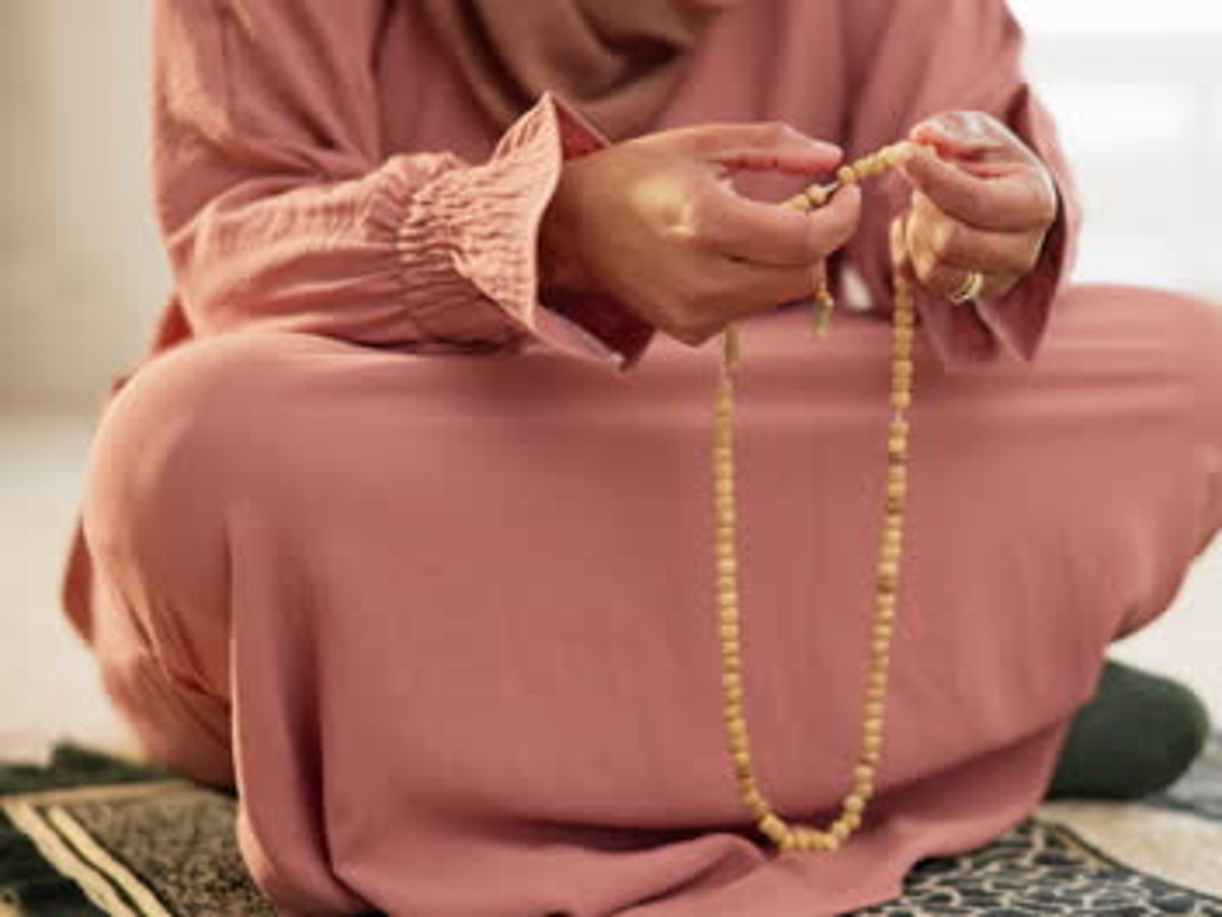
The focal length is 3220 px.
Estimate how far from the lens the bead string loop @ (886, 547) is. No need to be exact. 1.6 metres
Determine the length of the bead string loop @ (886, 547). No need to be exact. 0.3 metres
Measured side to side, is the bead string loop @ (886, 547) larger than 0.06 metres? (Y/N) Y
